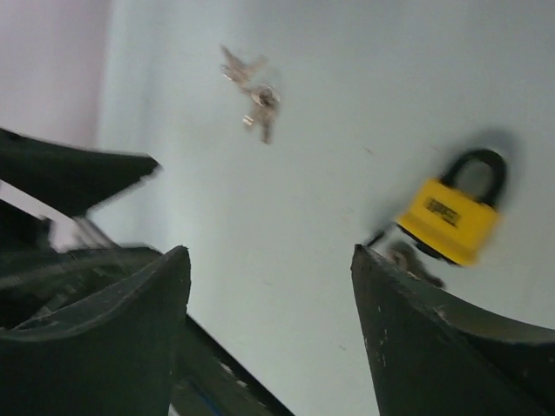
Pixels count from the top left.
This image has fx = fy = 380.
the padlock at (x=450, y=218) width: 4.4 cm.
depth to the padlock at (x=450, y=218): 21.0 cm.
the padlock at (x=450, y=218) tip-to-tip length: 6.8 cm.
